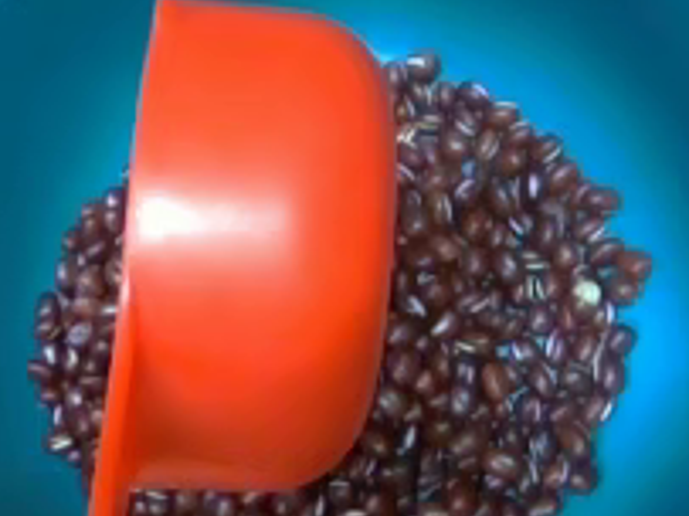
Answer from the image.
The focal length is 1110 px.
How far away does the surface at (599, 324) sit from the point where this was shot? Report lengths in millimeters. 235 millimeters
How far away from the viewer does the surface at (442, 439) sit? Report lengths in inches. 9 inches
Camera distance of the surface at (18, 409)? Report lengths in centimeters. 23 centimeters
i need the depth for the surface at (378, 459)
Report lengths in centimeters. 23 centimeters
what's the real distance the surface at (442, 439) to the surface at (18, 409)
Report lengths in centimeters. 9 centimeters
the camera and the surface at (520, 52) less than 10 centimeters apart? nope
